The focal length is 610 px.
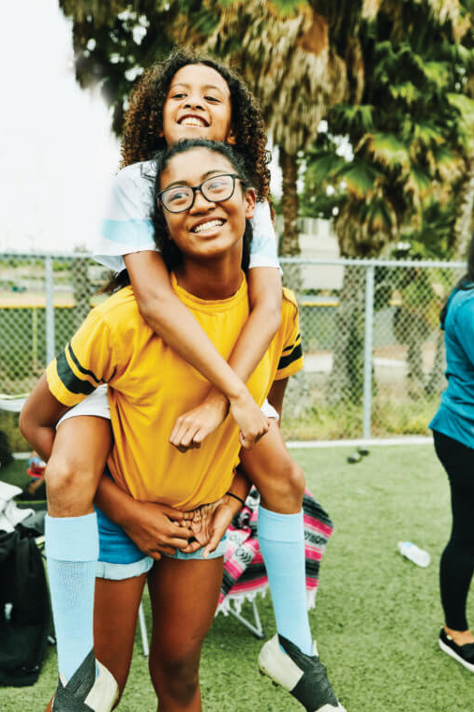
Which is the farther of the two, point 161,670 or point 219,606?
point 219,606

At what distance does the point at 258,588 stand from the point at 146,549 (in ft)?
5.50

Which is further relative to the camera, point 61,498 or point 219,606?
point 219,606

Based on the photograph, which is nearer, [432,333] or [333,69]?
[333,69]

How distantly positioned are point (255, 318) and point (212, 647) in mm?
2178

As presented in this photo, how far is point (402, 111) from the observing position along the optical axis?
840 cm

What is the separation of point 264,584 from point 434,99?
25.8 ft

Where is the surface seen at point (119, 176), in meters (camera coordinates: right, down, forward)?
(-0.33, -0.51, 1.71)

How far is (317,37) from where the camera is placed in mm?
7256

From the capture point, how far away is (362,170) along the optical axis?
26.1 ft

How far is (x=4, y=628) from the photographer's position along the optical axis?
2.88 m

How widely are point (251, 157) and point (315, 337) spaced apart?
25.3 ft

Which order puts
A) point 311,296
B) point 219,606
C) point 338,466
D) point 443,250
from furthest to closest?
point 443,250
point 311,296
point 338,466
point 219,606

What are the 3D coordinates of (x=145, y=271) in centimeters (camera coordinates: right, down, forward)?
(-23, -21, 150)

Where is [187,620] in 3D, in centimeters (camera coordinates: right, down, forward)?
(-13, 70, 161)

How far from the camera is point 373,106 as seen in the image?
831 centimetres

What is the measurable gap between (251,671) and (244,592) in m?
0.35

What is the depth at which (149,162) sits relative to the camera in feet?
5.68

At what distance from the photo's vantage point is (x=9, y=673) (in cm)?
269

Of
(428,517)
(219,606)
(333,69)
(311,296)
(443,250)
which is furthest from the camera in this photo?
(443,250)

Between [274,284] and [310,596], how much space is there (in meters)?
2.10

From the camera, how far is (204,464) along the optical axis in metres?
1.55

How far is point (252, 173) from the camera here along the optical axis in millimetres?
1823
